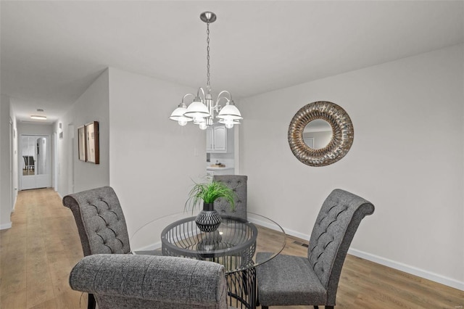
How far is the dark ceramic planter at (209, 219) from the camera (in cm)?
176.0
